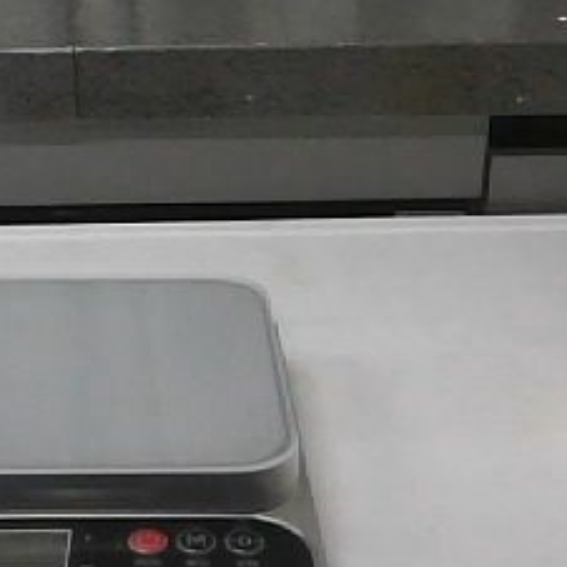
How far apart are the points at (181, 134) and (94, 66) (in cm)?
6.4
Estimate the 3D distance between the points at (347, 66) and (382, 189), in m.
0.078
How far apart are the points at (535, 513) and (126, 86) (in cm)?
31.9
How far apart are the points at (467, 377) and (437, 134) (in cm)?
20.2
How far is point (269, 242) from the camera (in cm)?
63.8
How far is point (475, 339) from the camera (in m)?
0.528
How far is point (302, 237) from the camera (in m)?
0.642
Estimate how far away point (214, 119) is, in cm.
65.2
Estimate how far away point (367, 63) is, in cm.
62.5
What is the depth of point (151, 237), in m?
0.649
